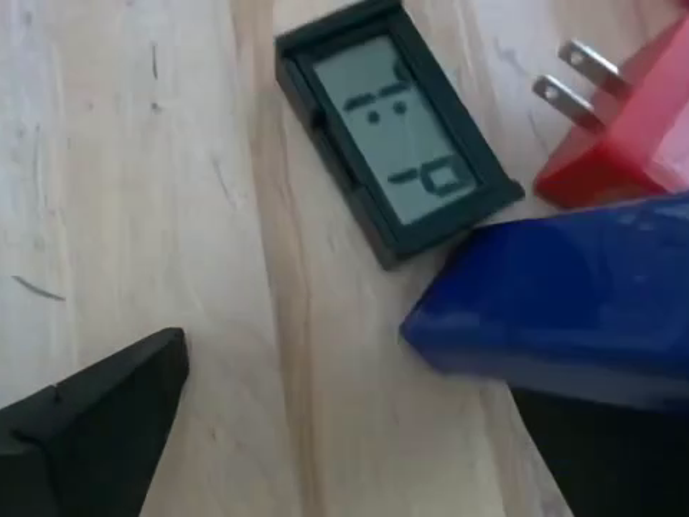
pointing at the small dark display at (395,129): required horizontal and vertical move
In mm, please.
I'd say 13 mm to the right and 47 mm up.

State the up/down offset of the dark blue block at (583,300) from the gripper's pointing line in the end effector's frame. In mm, please.
Moving 25 mm up aligns it.

I'm aiming for the dark blue block at (583,300): left or right from here?
I'd say right.

From this vantage point, how far off is the small dark display at (395,129)? In mm, please.
114 mm.

Are my finger tips less than 70 mm off from the red plug block at (662,117)? Write 1 for yes and 0 for no.
0

